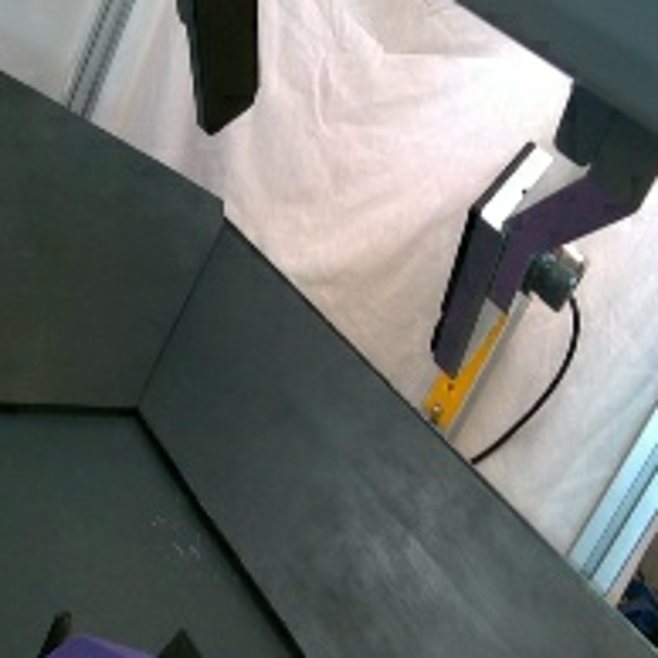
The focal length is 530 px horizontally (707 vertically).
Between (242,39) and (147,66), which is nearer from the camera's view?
(242,39)

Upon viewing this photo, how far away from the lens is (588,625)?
0.432m

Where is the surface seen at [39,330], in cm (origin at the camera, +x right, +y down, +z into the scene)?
(-23.9, 0.1, 42.2)

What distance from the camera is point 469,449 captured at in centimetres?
60.1

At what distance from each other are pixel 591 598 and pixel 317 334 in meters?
0.304

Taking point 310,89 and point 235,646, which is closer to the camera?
point 235,646

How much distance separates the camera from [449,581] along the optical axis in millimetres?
442

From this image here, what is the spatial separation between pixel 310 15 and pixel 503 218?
2.385 ft

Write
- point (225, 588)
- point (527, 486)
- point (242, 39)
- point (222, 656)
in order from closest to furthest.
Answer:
point (242, 39), point (222, 656), point (225, 588), point (527, 486)

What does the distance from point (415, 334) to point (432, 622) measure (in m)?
0.264

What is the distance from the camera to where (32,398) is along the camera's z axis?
0.413 m

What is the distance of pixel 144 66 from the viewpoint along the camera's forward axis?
0.914m

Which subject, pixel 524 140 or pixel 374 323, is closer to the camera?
pixel 524 140

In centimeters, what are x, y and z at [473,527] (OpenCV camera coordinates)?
(12.3, 12.8, 46.7)

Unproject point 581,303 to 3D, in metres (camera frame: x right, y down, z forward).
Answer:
(0.260, -0.020, 0.562)

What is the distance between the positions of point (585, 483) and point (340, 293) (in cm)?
30.3

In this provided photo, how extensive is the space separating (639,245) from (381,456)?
0.303 metres

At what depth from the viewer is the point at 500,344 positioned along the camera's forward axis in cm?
59.6

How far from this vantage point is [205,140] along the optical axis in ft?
2.677

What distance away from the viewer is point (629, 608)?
2.933 feet

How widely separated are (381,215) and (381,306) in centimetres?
8.6

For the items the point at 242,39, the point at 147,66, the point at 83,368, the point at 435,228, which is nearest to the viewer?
the point at 242,39

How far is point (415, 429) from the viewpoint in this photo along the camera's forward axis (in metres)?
0.516
